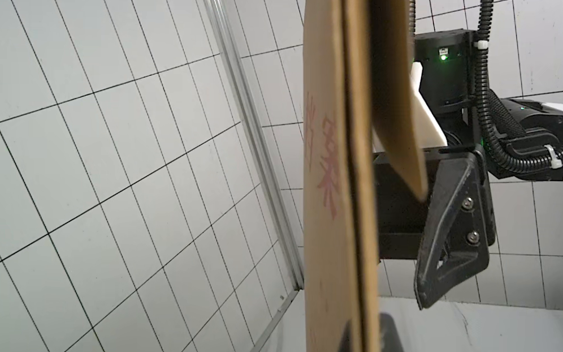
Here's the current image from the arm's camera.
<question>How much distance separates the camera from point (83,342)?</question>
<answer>approximately 0.679 m</answer>
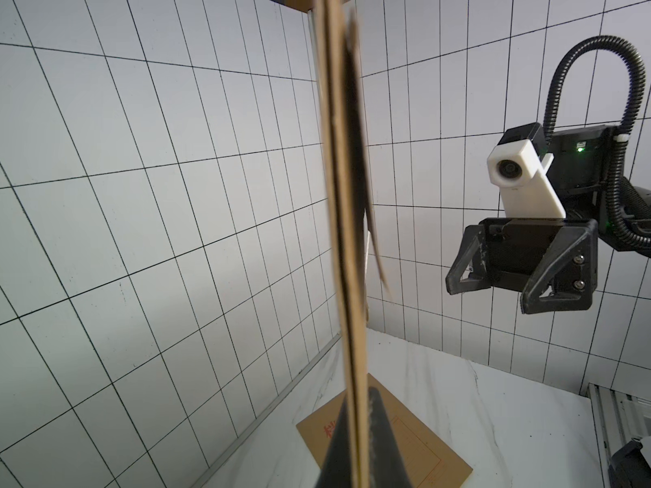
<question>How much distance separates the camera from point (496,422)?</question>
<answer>approximately 0.592 m</answer>
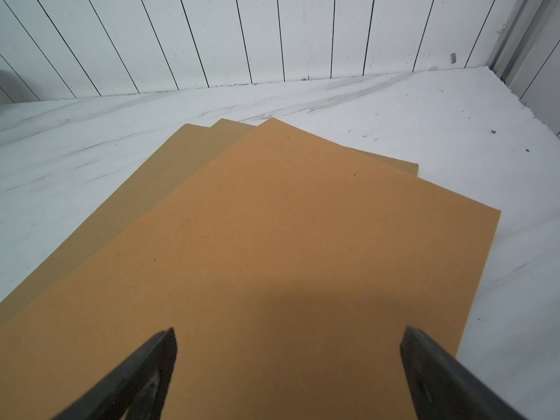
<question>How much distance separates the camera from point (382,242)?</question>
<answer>approximately 0.186 m</answer>
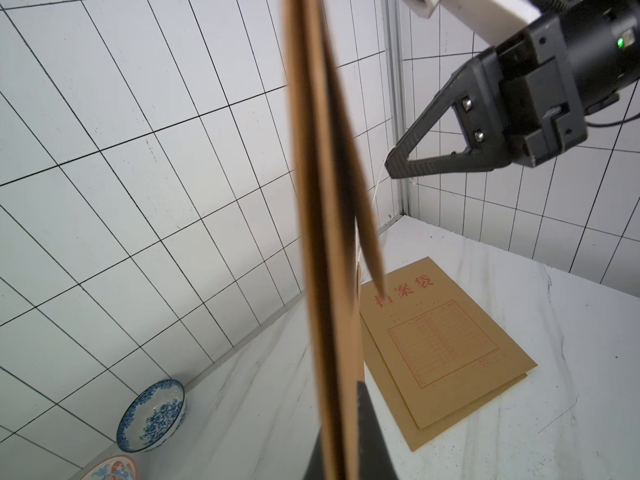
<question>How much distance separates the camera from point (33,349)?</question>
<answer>approximately 0.460 m</answer>
